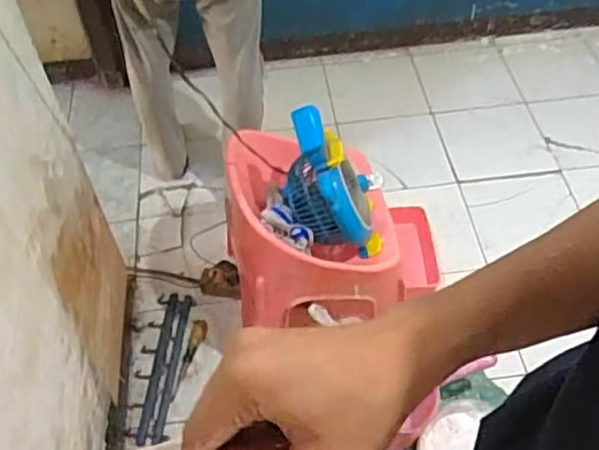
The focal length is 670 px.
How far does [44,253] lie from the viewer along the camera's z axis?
1090mm

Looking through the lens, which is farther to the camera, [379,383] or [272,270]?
[272,270]

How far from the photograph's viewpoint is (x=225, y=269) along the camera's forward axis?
176.9 cm

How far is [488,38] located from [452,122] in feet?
1.466

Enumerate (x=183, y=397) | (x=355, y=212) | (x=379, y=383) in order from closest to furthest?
(x=379, y=383) < (x=355, y=212) < (x=183, y=397)

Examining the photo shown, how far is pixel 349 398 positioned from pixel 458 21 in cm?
219.0

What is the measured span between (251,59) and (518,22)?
1097 mm

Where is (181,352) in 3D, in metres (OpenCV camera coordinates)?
(-0.286, 0.312, 1.624)

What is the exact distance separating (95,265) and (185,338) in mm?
346

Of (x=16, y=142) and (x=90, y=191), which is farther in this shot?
(x=90, y=191)

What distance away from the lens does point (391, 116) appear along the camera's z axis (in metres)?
2.140

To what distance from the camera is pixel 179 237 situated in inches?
73.74

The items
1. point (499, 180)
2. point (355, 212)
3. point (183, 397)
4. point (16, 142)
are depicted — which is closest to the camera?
point (16, 142)

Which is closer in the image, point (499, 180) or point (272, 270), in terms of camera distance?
point (272, 270)

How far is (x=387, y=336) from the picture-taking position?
326 mm

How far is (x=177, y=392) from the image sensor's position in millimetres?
1570

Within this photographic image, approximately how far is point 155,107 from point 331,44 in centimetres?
76.2

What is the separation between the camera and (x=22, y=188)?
40.19 inches

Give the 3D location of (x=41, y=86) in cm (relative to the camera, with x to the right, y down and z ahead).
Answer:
(-44.8, -24.0, 116.9)

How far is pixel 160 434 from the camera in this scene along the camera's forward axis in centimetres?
152.2

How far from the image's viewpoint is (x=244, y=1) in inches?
60.46

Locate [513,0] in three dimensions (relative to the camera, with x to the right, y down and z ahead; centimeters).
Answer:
(71.5, -74.8, 222.0)

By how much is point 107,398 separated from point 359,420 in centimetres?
116.6
